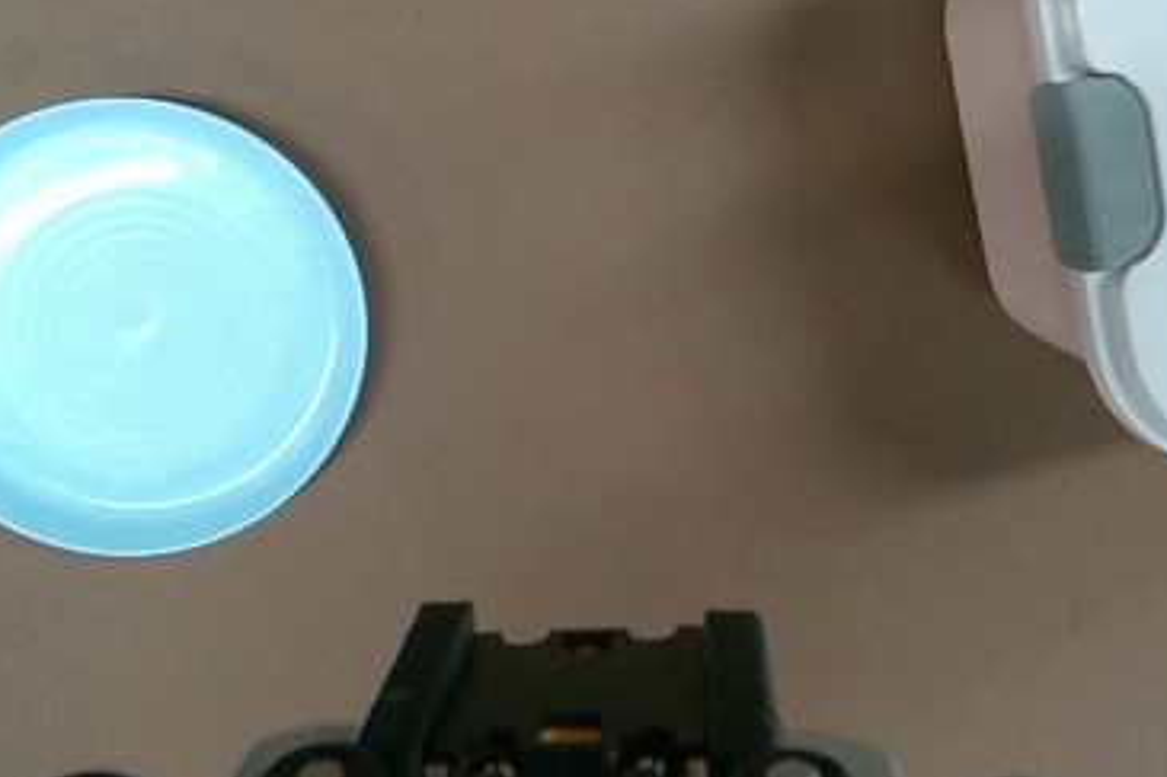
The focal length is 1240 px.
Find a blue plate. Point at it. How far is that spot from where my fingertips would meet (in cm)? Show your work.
Where the fingertips would meet: pixel (584, 722), depth ≈ 16.4 cm
Blue plate: pixel (123, 321), depth ≈ 50.5 cm
Forward = object depth - fingertip depth = 50.5 - 16.4 = 34.1 cm
Right of the fingertips ≈ -21.0 cm
Down from the fingertips ≈ -3.5 cm
Straight-line distance = √(forward² + right² + down²) = √(34.1² + (-21.0)² + (-3.5)²) = 40.2 cm
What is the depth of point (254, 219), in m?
0.507
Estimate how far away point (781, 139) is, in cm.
55.2
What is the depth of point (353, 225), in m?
0.522
